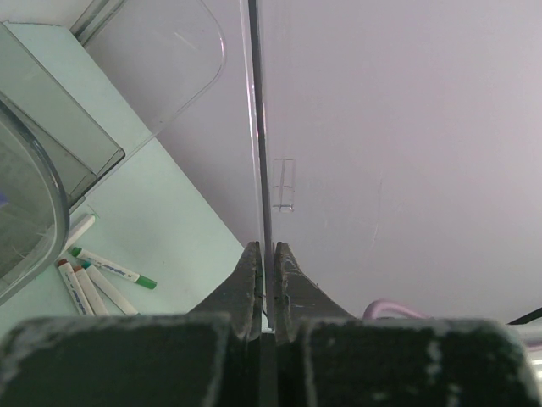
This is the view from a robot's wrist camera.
The point at column 305, row 131 is at a depth of 27.4 inches.
Given the point at column 422, row 176 and the point at column 107, row 346, the farther one from the lens is the point at column 422, row 176.
The camera sees the point at column 538, row 201 at a depth of 25.3 inches.
The point at column 412, row 91 is at a depth of 24.5 inches.
As far as I can tell, the point at column 413, row 57 is 23.7 inches from the camera.
The segment joining the point at column 412, row 91 and the point at column 422, row 176 has a length of 6.2 inches.
The camera is separated from the point at column 269, row 58 by 25.9 inches.
